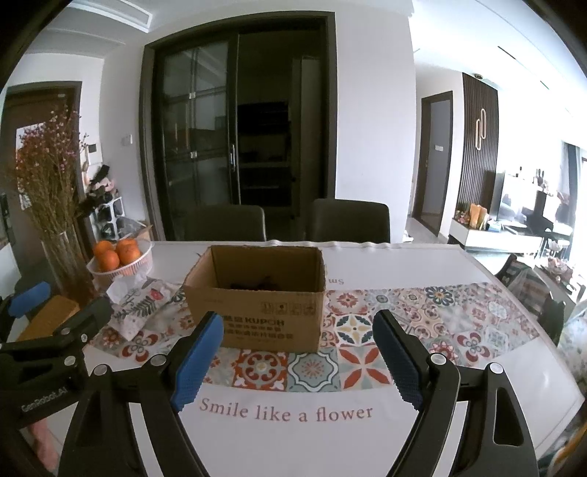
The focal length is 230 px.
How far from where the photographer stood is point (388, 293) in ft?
1.827

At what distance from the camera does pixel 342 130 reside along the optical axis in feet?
4.472

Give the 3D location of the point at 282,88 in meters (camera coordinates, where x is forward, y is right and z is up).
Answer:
(1.414, -0.111, 1.274)

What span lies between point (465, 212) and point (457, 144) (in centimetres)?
87.8

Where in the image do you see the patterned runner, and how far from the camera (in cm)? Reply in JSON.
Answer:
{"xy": [422, 316], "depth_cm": 46.9}

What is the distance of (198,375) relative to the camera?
7.3 cm

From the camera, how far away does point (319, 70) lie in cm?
133.6

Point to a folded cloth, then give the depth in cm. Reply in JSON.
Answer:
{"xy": [143, 308], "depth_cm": 42.3}

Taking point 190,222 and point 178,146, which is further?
point 178,146

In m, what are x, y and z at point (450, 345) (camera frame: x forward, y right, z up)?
(0.376, 0.332, -0.200)

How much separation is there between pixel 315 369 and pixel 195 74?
202.2 cm

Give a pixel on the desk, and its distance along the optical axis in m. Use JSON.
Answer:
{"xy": [404, 264], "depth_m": 0.689}

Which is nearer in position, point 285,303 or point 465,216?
point 285,303

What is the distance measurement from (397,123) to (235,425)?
178.4cm

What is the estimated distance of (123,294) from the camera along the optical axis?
0.406 m

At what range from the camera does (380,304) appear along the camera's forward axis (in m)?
0.520

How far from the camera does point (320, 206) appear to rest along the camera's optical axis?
1.000 m

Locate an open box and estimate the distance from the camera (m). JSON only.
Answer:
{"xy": [257, 305], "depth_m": 0.339}

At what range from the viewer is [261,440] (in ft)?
0.791

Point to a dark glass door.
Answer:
(230, 126)

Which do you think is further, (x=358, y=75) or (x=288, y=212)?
(x=288, y=212)

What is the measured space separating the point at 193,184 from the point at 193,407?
176.4 cm
